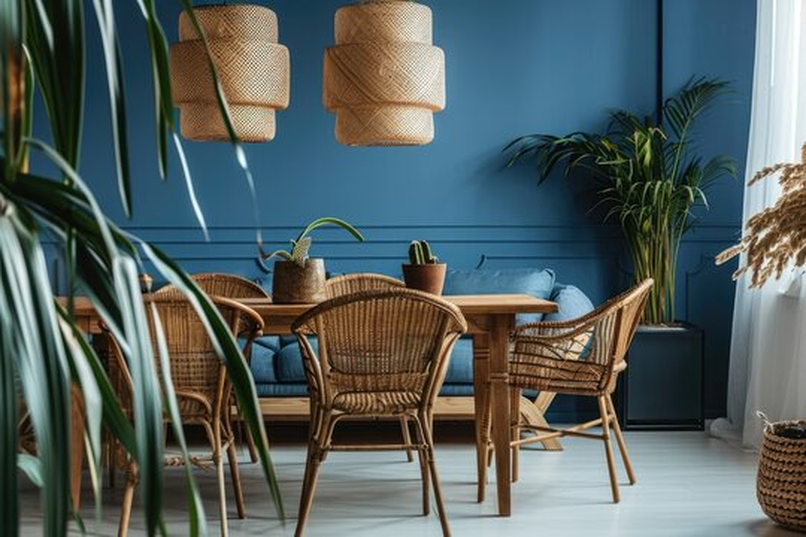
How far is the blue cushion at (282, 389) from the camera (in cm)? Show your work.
Opposite edges: (256, 390), (308, 390)
Actual span ≈ 25.0 cm
Apparent span = 308 - 256 = 52 px
Focal length ≈ 1130 px
Distance = focal length * actual span / apparent span = 1130 * 25.0 / 52 = 543.3 cm
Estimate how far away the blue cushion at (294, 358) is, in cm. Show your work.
Opposite edges: (296, 341), (296, 383)
Actual span ≈ 20.4 cm
Apparent span = 383 - 341 = 42 px
Distance = focal length * actual span / apparent span = 1130 * 20.4 / 42 = 548.9 cm
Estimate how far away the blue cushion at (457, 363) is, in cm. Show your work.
Opposite edges: (461, 337), (458, 384)
Actual span ≈ 22.6 cm
Apparent span = sqrt((461 - 458)^2 + (384 - 337)^2) = 47 px
Distance = focal length * actual span / apparent span = 1130 * 22.6 / 47 = 543.4 cm
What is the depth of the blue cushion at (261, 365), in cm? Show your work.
Opposite edges: (256, 343), (259, 384)
Actual span ≈ 20.0 cm
Apparent span = sqrt((259 - 256)^2 + (384 - 343)^2) = 41 px
Distance = focal length * actual span / apparent span = 1130 * 20.0 / 41 = 551.2 cm
